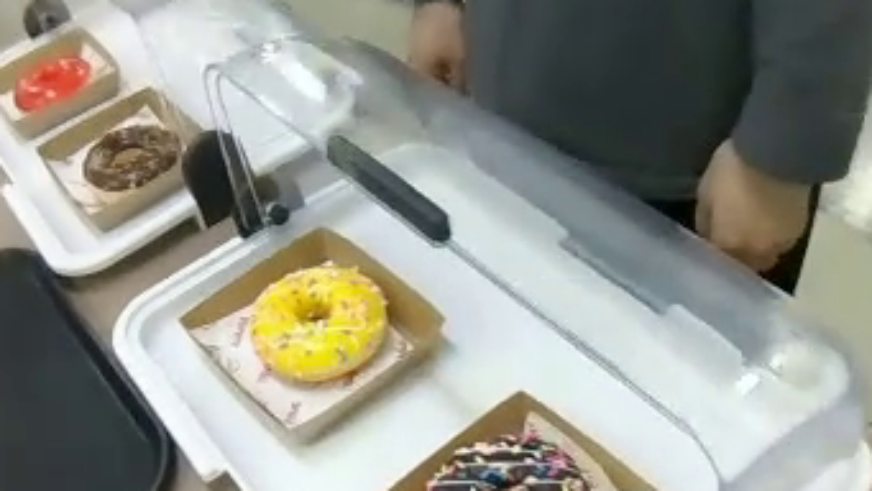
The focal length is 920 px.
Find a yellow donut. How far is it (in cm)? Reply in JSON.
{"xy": [320, 318], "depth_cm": 62.4}
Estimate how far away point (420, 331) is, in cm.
59.9
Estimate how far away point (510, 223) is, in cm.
41.8
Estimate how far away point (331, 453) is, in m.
0.563
